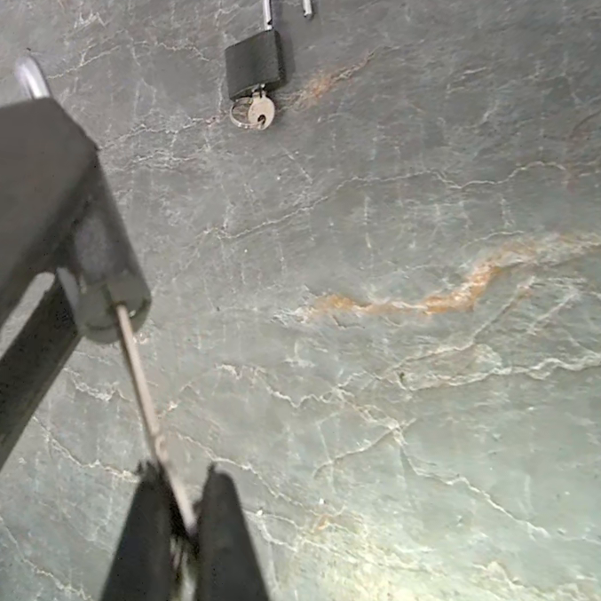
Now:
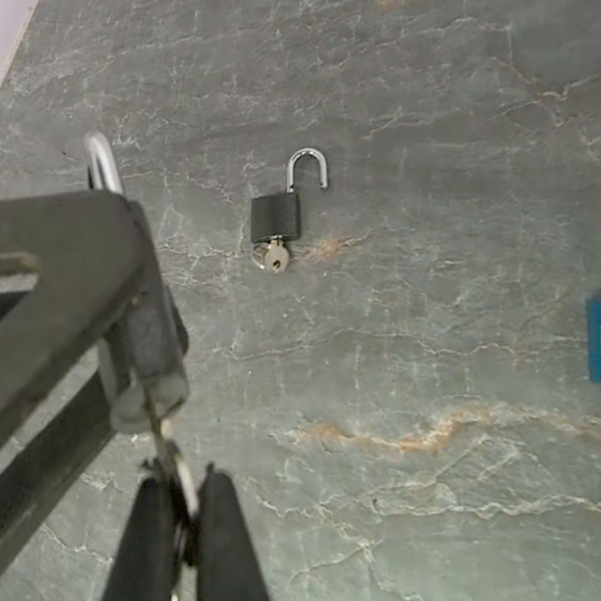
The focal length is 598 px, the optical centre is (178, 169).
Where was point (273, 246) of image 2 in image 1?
[256, 99]
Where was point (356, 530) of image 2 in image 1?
[382, 411]
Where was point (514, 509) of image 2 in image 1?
[577, 362]
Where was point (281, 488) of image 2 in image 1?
[293, 375]
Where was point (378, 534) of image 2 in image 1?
[409, 413]
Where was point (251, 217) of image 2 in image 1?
[228, 72]
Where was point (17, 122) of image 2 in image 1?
out of view
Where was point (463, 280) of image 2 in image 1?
[491, 90]
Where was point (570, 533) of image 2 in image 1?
out of view
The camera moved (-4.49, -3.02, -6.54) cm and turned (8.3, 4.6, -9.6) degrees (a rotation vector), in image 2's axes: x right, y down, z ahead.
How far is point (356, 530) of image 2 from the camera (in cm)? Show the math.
Match in image 1: (382, 411)
Lens distortion: small, but non-square pixels can throw off triangulation
Depth: about 30.7 cm
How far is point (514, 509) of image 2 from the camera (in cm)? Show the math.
Match in image 1: (577, 362)
Lens distortion: small, but non-square pixels can throw off triangulation
Depth: about 27.5 cm
